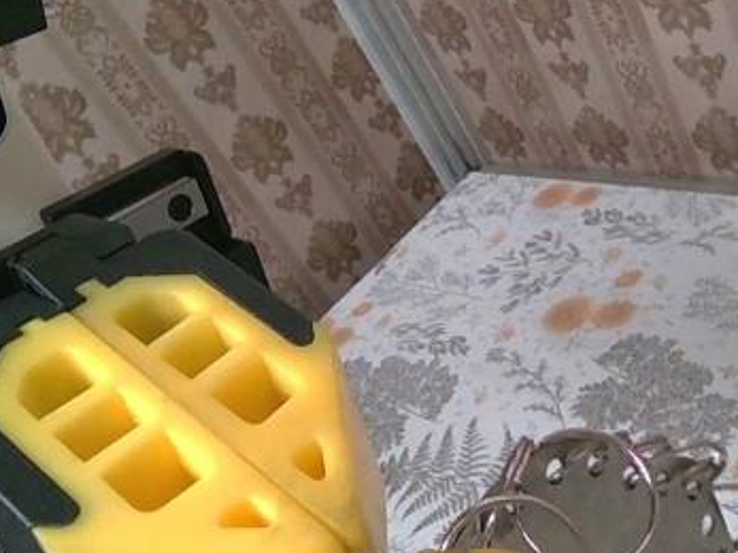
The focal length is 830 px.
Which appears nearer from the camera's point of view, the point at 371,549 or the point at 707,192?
the point at 371,549

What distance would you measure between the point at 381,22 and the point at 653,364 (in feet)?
1.627

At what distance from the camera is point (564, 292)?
2.176 feet

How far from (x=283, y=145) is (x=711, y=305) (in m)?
0.471

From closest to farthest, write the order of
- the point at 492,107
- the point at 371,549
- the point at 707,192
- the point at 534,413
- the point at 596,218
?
the point at 371,549 → the point at 534,413 → the point at 707,192 → the point at 596,218 → the point at 492,107

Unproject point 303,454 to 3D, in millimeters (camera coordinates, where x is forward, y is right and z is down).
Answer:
(118, -9, 25)

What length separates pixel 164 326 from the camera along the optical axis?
14.0cm

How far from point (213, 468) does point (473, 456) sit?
0.484 m

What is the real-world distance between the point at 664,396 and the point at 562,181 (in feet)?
1.056

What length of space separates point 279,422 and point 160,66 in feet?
2.366

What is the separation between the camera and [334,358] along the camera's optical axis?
0.131 meters

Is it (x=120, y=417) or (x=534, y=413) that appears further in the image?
(x=534, y=413)

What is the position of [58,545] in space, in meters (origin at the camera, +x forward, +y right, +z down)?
(0.108, -0.039, 0.034)

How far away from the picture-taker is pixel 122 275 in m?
0.143

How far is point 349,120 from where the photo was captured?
900mm

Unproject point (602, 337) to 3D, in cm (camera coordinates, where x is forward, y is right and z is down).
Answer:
(59.9, 17.3, 4.5)

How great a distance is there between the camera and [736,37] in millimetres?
583

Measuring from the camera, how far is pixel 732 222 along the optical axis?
0.616m

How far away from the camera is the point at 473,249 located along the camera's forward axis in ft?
2.590

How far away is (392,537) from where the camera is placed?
56.3cm

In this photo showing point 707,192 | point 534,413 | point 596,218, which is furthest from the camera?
point 596,218

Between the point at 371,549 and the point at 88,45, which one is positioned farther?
the point at 88,45

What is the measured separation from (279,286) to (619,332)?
40.5 cm
